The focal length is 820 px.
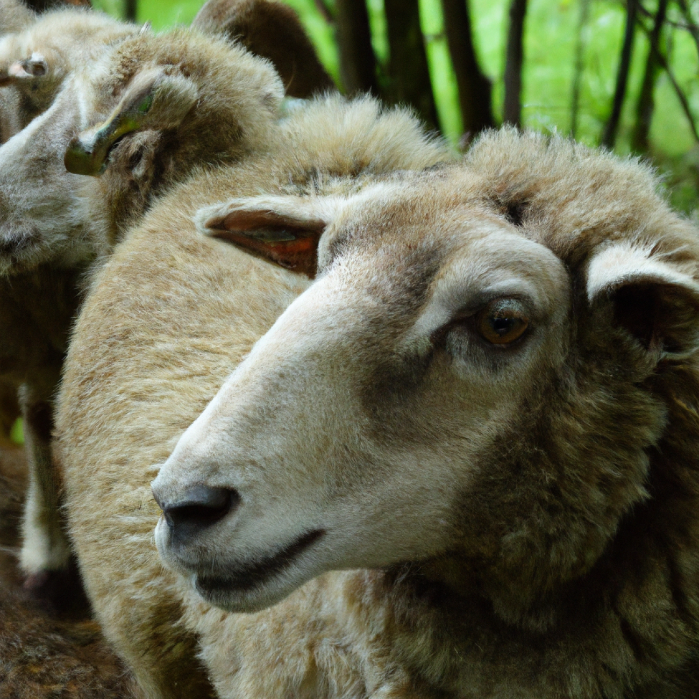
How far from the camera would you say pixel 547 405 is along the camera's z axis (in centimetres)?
189

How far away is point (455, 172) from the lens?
7.22ft

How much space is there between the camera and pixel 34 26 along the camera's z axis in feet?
14.0

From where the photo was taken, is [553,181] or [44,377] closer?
[553,181]

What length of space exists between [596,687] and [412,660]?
0.45 meters

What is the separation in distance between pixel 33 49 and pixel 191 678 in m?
3.03

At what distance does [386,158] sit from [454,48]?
2.29m

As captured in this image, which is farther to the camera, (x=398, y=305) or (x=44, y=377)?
(x=44, y=377)

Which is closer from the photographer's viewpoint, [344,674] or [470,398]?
[470,398]

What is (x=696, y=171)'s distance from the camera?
4.60m

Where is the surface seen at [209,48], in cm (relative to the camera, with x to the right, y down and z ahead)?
(-63, -136, 370)

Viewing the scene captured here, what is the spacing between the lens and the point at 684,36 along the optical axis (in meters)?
5.84

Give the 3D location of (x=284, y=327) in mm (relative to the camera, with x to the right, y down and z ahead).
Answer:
(-151, -50, 1884)

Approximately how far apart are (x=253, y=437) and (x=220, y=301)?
53.2 inches

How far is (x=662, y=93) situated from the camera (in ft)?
18.5

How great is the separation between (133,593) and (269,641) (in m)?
0.70

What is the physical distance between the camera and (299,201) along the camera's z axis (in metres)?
2.28

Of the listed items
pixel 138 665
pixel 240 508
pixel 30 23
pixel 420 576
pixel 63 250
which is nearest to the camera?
pixel 240 508

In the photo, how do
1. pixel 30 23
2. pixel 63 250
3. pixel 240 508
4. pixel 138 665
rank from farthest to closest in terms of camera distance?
1. pixel 30 23
2. pixel 63 250
3. pixel 138 665
4. pixel 240 508

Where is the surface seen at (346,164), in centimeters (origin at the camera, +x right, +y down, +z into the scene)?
(-1, -70, 308)

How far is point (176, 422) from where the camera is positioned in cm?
274

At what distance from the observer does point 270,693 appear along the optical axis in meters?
2.31

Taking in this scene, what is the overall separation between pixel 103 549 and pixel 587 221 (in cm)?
201
